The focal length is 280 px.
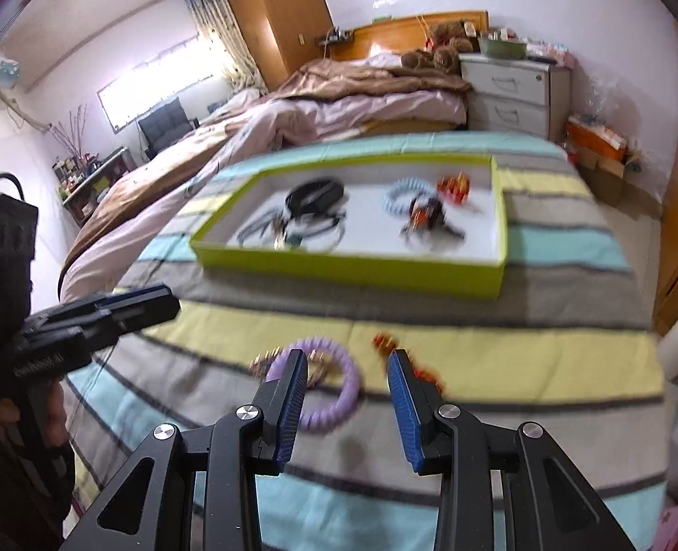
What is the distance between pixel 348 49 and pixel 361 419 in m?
2.438

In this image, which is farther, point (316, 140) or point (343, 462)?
point (316, 140)

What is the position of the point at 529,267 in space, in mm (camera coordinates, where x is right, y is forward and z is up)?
(135, 168, 7)

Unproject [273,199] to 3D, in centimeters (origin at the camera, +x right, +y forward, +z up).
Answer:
(-8.2, 34.0, 9.5)

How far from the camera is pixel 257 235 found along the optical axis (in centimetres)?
28.4

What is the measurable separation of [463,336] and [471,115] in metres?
1.236

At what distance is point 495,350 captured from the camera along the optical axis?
14.0 cm

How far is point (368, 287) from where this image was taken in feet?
0.651

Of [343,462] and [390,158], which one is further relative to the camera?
[390,158]

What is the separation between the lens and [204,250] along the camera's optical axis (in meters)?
0.249

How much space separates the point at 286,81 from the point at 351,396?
93.03 inches

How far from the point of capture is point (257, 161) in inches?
18.37

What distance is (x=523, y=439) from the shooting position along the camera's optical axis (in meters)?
0.058

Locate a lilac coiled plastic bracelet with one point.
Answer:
(332,393)

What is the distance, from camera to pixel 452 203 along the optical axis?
239mm

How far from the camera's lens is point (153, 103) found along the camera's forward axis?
1980 millimetres

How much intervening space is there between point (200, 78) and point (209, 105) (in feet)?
1.143

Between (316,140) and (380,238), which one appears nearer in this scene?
(380,238)
